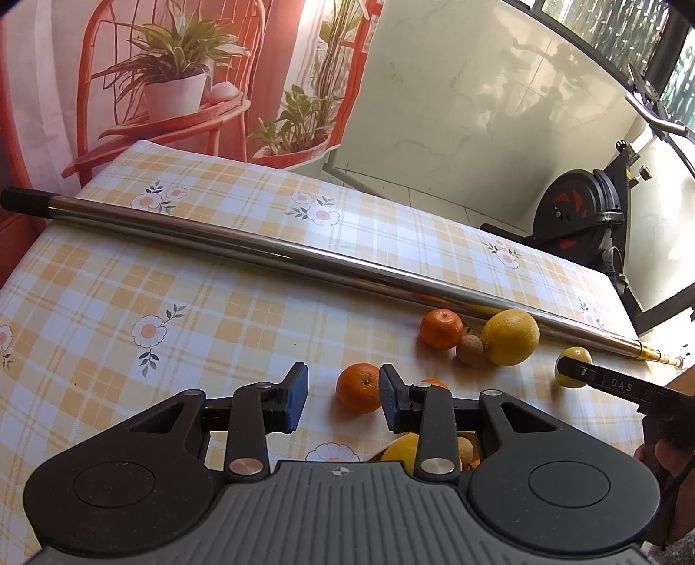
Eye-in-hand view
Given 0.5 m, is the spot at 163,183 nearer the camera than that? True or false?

true

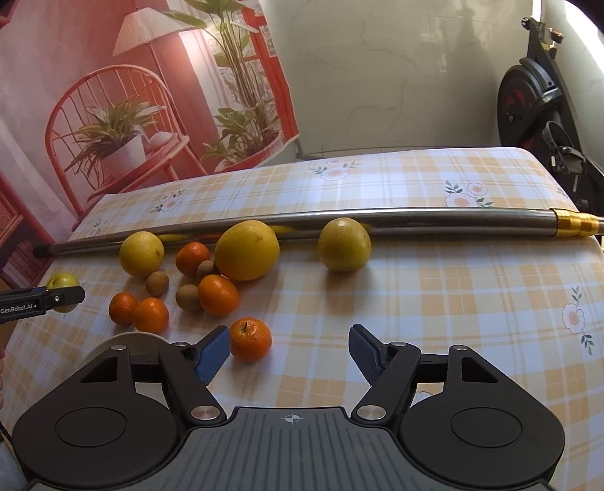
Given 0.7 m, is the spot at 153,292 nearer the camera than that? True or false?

true

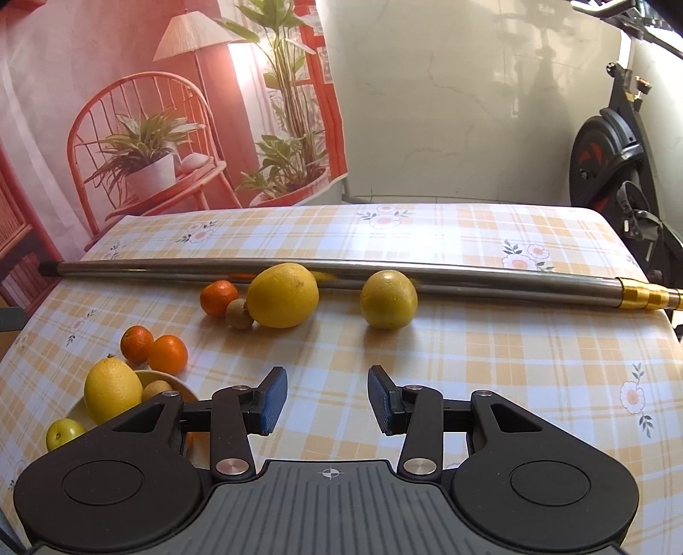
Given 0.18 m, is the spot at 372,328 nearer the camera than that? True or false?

false

